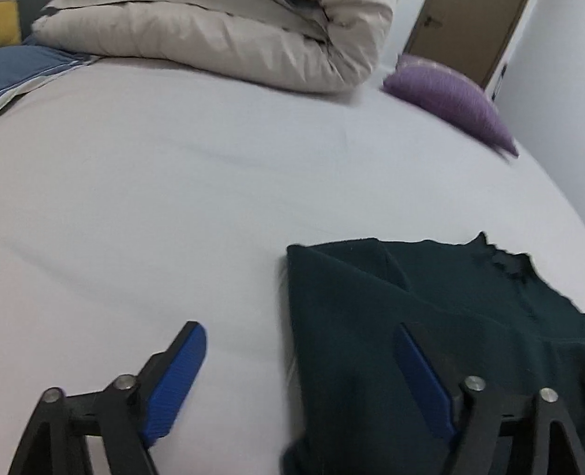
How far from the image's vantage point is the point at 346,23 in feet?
1.20

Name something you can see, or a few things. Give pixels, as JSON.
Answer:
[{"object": "dark green sweater", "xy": [439, 343]}]

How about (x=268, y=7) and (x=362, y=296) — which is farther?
(x=268, y=7)

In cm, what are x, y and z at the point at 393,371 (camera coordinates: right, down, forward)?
(5.4, 7.2, 13.6)

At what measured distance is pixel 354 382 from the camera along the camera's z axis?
0.431 feet

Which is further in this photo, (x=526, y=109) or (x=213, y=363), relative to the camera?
(x=526, y=109)

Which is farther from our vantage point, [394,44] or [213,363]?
[394,44]

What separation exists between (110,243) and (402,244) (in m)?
0.24

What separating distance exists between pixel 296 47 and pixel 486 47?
2.62 meters

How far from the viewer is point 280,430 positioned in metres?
0.13

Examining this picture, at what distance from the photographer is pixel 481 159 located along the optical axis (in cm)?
52.7

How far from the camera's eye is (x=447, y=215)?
32.1 cm

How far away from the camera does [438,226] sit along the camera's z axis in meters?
0.30

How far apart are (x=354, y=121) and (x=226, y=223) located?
1.036ft

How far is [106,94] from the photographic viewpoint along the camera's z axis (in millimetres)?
339

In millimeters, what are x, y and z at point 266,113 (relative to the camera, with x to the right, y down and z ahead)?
(-36, -175, 378)

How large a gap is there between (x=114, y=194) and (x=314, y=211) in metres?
0.18

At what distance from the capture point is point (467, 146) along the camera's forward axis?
21.97 inches
